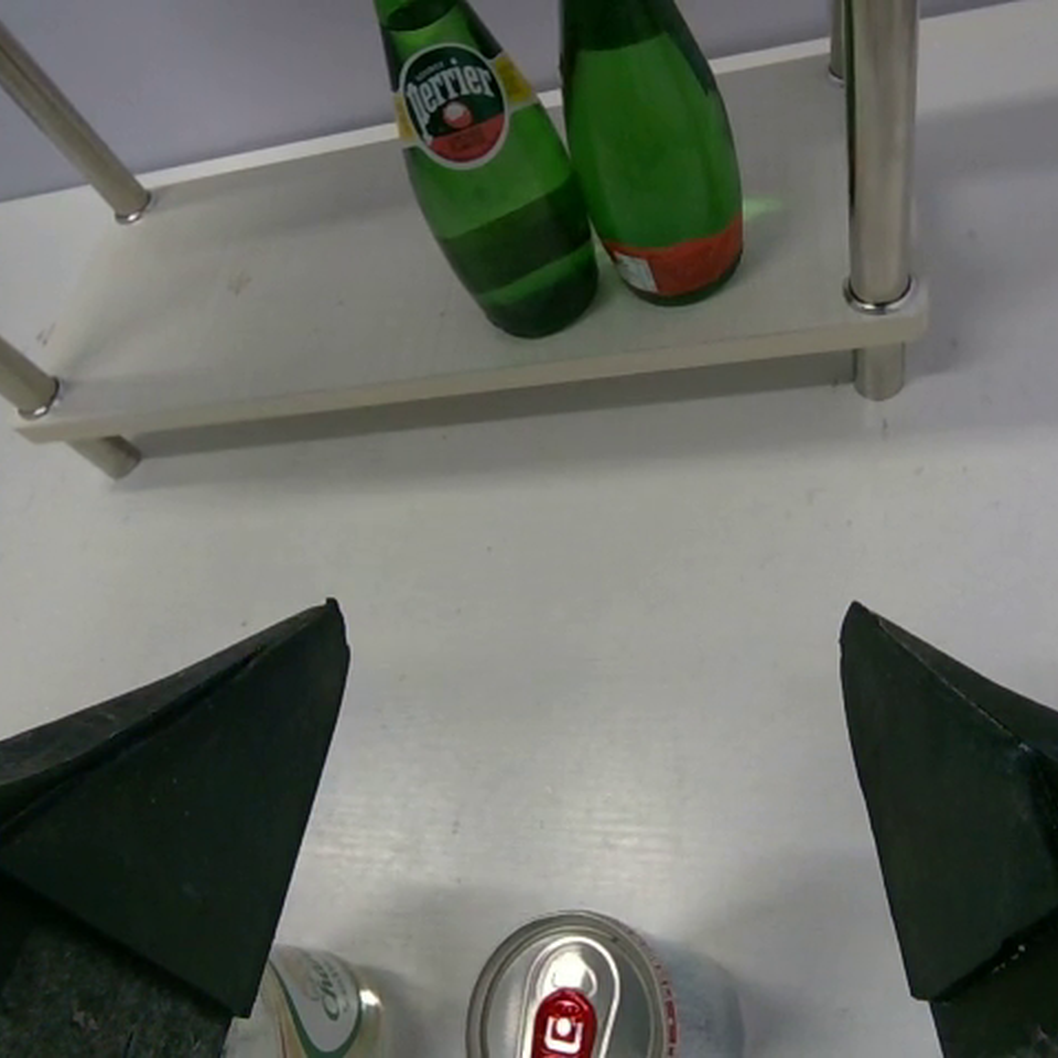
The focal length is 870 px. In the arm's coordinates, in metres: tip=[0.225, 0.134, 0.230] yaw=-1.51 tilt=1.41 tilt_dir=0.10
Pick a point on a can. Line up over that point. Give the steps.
Can: at (580, 986)
Going straight down, the gripper lands at: (768, 854)
Error right in the picture: about -0.031 m
Error up in the picture: about -0.051 m
Picture right, in the arm's axes = (cos(yaw), sin(yaw)) = (cos(-1.51), sin(-1.51)) = (0.061, -0.998)
Picture up, in the arm's axes = (-sin(yaw), cos(yaw)) = (0.998, 0.061)
Move = error right * picture right + error up * picture up = -0.031 * (0.061, -0.998) + (-0.051) * (0.998, 0.061) = (-0.053, 0.028) m
New position = tip + move = (0.225, 0.134) + (-0.053, 0.028) = (0.172, 0.162) m
Distance to move = sqrt((-0.053)^2 + 0.028^2) = 0.060 m
Lined up to begin with (within 0.02 m)? 0.060 >= 0.02, so no
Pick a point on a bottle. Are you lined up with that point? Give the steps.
Bottle: at (486, 159)
Going straight down, the gripper lands at: (768, 854)
Error right in the picture: about -0.067 m
Error up in the picture: about 0.230 m
Picture right, in the arm's axes = (cos(yaw), sin(yaw)) = (cos(-1.51), sin(-1.51)) = (0.061, -0.998)
Picture up, in the arm's axes = (-sin(yaw), cos(yaw)) = (0.998, 0.061)
Move = error right * picture right + error up * picture up = -0.067 * (0.061, -0.998) + 0.230 * (0.998, 0.061) = (0.225, 0.081) m
New position = tip + move = (0.225, 0.134) + (0.225, 0.081) = (0.450, 0.215) m
Distance to move = sqrt(0.225^2 + 0.081^2) = 0.239 m
Lined up (within 0.02 m)? 0.239 >= 0.02, so no
